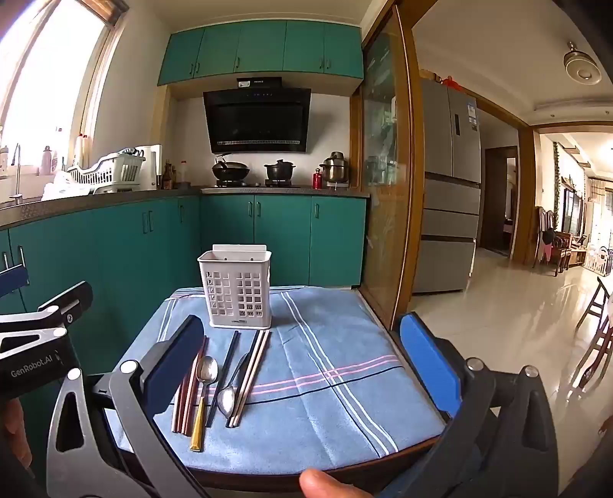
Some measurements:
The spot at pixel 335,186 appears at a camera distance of 6.9 feet.
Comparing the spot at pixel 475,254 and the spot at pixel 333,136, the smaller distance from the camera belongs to the spot at pixel 333,136.
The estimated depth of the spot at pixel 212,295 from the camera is 1.5 feet.
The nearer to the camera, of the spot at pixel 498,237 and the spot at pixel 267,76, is the spot at pixel 267,76.
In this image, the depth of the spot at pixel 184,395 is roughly 0.9 feet.
